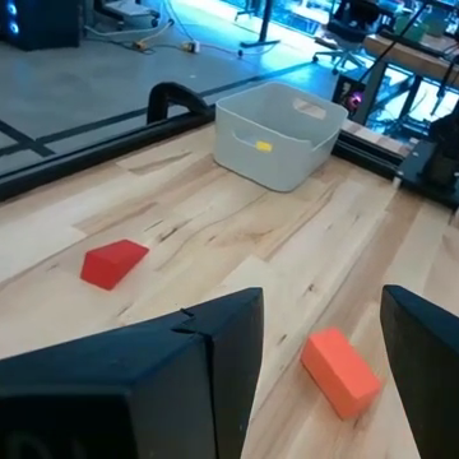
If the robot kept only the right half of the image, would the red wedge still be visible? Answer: no
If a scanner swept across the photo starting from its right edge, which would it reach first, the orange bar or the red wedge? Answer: the orange bar
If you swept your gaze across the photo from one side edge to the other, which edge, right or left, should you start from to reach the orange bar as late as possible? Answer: left
